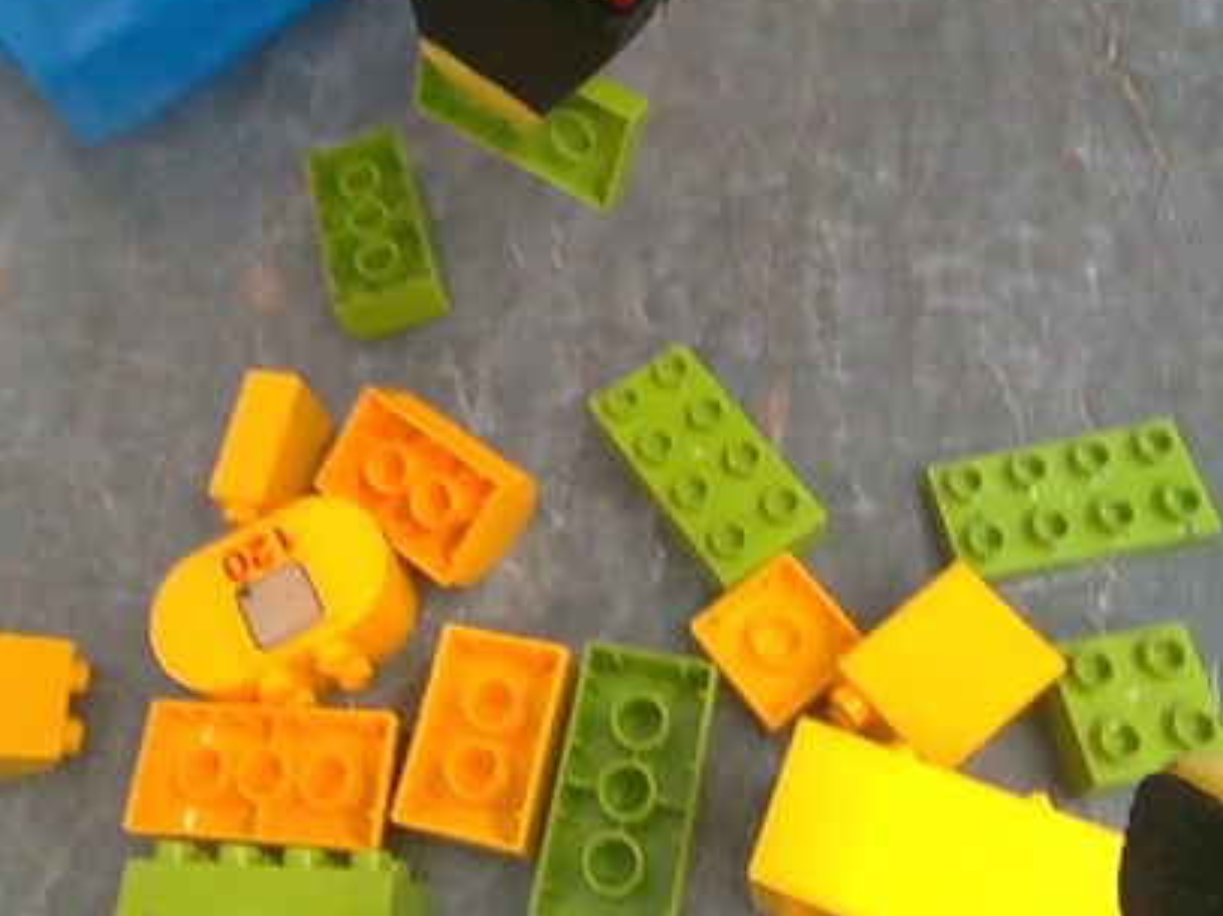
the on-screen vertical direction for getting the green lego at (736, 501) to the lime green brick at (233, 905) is down
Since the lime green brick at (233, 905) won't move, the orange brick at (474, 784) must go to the left in the image to meet it.
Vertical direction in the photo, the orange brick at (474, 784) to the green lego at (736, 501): up.
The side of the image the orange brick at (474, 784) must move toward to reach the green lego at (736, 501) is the right.
